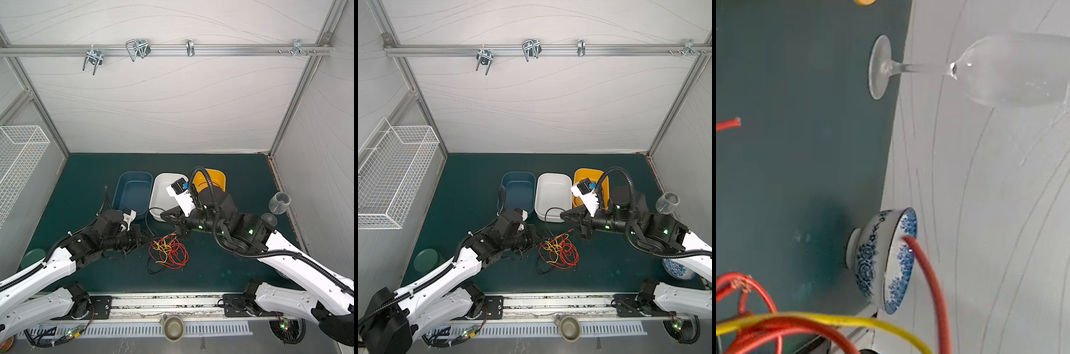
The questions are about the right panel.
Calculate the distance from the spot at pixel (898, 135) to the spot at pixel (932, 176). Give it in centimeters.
7 centimetres
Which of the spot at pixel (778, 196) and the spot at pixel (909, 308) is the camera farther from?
the spot at pixel (909, 308)
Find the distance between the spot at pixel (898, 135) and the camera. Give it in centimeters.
73 centimetres
